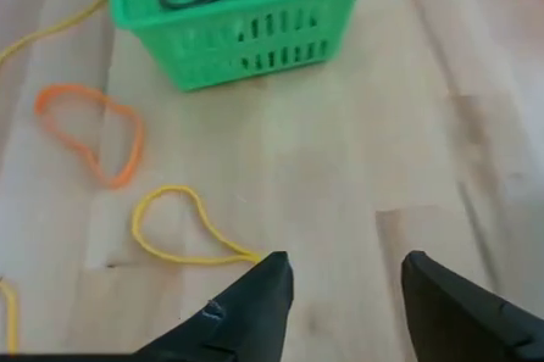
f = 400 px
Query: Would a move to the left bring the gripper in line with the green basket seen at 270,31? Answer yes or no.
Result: Yes
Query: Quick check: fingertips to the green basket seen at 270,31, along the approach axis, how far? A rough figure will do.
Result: Approximately 4 in
